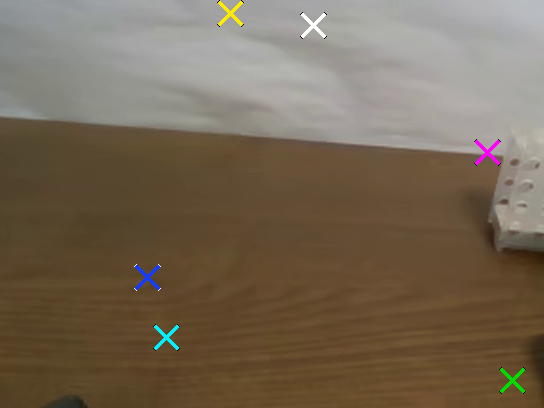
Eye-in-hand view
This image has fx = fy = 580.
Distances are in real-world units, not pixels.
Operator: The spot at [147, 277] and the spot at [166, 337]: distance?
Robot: 6.7 cm
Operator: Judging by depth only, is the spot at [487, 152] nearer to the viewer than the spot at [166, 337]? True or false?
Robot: false
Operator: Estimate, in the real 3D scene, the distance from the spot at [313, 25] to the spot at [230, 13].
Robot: 8.1 cm
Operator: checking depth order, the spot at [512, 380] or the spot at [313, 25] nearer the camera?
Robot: the spot at [512, 380]
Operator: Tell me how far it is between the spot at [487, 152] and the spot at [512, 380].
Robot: 35.6 cm
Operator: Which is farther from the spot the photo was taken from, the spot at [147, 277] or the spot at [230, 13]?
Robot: the spot at [230, 13]
